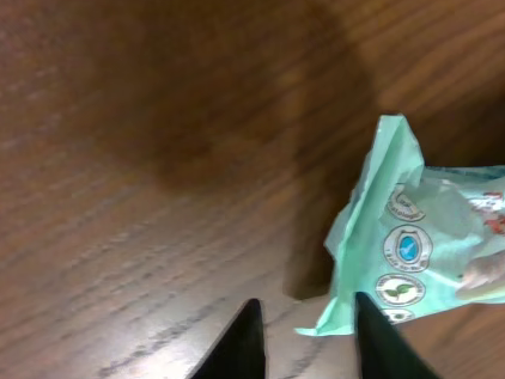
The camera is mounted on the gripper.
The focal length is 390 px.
Operator: How far is the mint-green packet @ x=427, y=219 from the fingertips, broken down into sideways, up-down and forward-back? In cm, please.
Robot: 3.7 cm to the right, 1.6 cm up and 2.7 cm forward.
